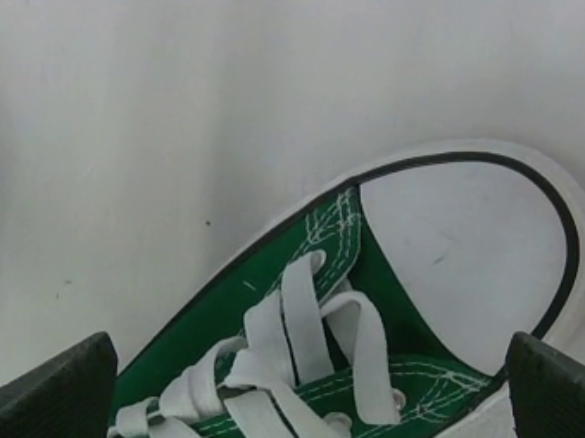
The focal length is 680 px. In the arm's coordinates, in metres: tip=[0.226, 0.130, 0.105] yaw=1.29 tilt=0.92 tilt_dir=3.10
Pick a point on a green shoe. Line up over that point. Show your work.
Green shoe: pixel (337, 357)
Going straight down, the gripper lands at: (352, 332)
Offset right in the image ~ -0.006 m
Offset up in the image ~ -0.008 m
Image right, in the arm's axes = (cos(yaw), sin(yaw)) = (cos(1.29), sin(1.29)) = (0.277, 0.961)
Image up, in the arm's axes = (-sin(yaw), cos(yaw)) = (-0.961, 0.277)
Move = offset right * image right + offset up * image up = -0.006 * (0.277, 0.961) + (-0.008) * (-0.961, 0.277) = (0.006, -0.008) m
Target = tip + move = (0.226, 0.130) + (0.006, -0.008) = (0.232, 0.122) m
Length of the move = sqrt(0.006**2 + (-0.008)**2) = 0.010 m
Already lined up (within 0.02 m)? 0.010 < 0.02, so yes
